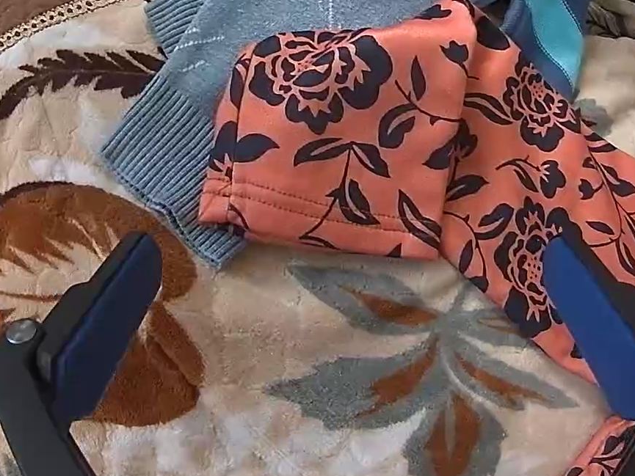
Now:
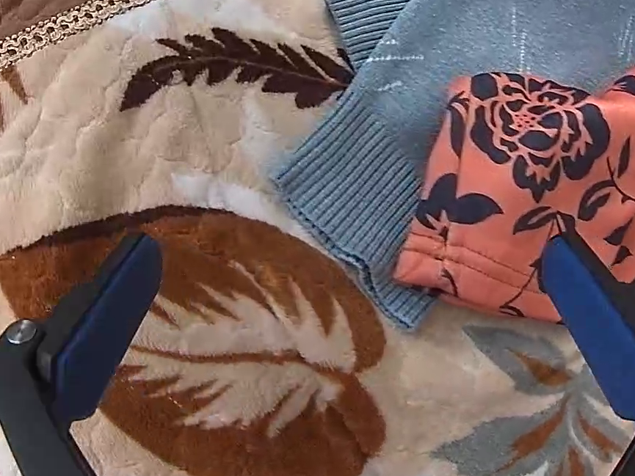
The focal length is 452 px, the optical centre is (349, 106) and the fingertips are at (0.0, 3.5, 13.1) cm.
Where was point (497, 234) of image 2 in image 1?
[278, 168]
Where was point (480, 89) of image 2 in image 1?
[264, 49]
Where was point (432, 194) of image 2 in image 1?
[217, 142]
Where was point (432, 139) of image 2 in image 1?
[221, 99]
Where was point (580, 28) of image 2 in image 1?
out of view
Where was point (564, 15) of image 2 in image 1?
out of view
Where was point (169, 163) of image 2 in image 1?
[27, 153]
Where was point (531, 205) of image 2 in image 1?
[311, 137]
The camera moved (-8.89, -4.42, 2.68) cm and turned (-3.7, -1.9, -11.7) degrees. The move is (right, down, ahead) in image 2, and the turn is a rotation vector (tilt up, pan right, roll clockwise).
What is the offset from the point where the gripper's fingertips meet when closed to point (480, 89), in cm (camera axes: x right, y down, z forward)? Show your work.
Match in image 1: (264, 49)
Lens distortion: small
Without the rotation = (264, 49) rotated by (3.7, 1.9, 11.7) degrees = (295, 5)
Shift in x = 295 - 480 = -185 px
Pixels from centre = 295 - 349 = -54 px
Depth = (focal length * move right - pixels from centre * move ahead) / shift = (452 * (-8.89) - (-54) * 2.68) / (-185) = (-4018.28 - (-144.72)) / (-185) = -3873.56 / (-185) = 20.9 cm
Right of the camera: about 6.3 cm
Down from the camera: about -0.8 cm
From the fingertips = (right, down, depth) - fingertips = (6.3, -0.8, 20.9) - (0.0, 3.5, 13.1) = (6.3, -4.3, 7.8) cm
Would the fingertips close on that exact spot? no
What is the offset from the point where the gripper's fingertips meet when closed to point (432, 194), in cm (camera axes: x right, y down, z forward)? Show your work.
Match in image 1: (217, 142)
Lens distortion: small
Without the rotation = (217, 142) rotated by (3.7, 1.9, 11.7) degrees = (232, 87)
Shift in x = 232 - 432 = -200 px
Pixels from centre = 232 - 349 = -117 px
Depth = (focal length * move right - pixels from centre * move ahead) / shift = (452 * (-8.89) - (-117) * 2.68) / (-200) = (-4018.28 - (-313.56)) / (-200) = -3704.72 / (-200) = 18.5 cm
Right of the camera = (x - centre x) * depth / focal length = (432 - 349) * 18.5 / 452 = 3.4 cm
Down from the camera = (y - centre y) * depth / focal length = (194 - 106) * 18.5 / 452 = 3.6 cm
From the fingertips = (right, down, depth) - fingertips = (3.4, 3.6, 18.5) - (0.0, 3.5, 13.1) = (3.4, 0.1, 5.4) cm
Would the fingertips close on that exact spot? no
